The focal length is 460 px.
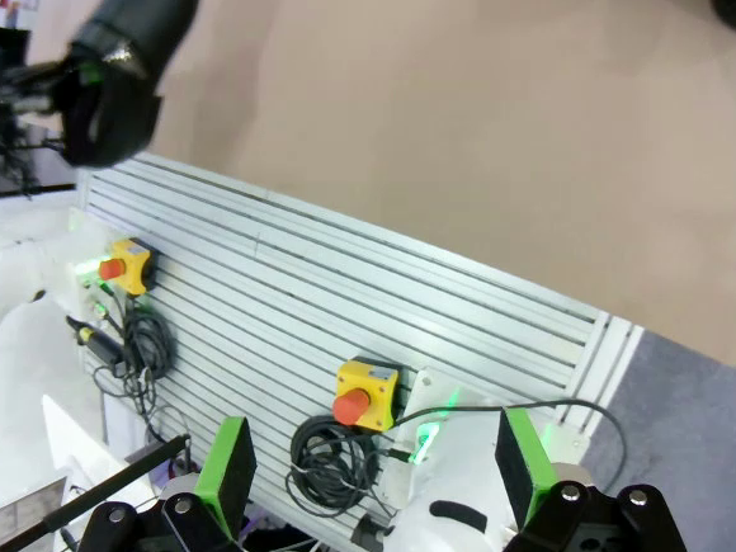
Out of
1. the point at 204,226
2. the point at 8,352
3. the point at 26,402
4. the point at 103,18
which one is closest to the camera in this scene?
the point at 103,18

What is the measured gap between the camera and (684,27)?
11.02 inches

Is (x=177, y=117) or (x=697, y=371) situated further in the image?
(x=697, y=371)

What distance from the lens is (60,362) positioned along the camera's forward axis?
119.3cm

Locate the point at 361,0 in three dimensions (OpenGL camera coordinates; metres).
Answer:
(-0.007, 0.270, -0.396)

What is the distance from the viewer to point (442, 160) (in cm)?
39.9

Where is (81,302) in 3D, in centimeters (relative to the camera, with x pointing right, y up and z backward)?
(-56.2, -4.8, -78.3)

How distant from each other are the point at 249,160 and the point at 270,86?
0.277 ft

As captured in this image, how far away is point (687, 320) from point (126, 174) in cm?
89.3

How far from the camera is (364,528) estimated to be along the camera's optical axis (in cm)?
66.4

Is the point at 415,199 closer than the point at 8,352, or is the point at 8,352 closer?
the point at 415,199

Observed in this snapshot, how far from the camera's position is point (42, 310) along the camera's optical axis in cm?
109.4

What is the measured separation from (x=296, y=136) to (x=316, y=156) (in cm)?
3.3

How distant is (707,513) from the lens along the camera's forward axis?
1.072 metres

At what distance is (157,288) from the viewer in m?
0.798

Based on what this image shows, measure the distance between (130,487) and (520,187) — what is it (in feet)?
3.112

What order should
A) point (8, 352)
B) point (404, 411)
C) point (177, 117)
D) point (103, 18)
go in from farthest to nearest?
point (8, 352) → point (404, 411) → point (177, 117) → point (103, 18)

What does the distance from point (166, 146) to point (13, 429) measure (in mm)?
1201

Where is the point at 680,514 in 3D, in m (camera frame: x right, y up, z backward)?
(1.034, -0.774, -1.115)

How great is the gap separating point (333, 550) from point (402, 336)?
0.469 m

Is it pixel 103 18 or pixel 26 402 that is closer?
pixel 103 18

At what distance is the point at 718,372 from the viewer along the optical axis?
3.346 ft

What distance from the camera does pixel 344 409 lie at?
54.2 centimetres
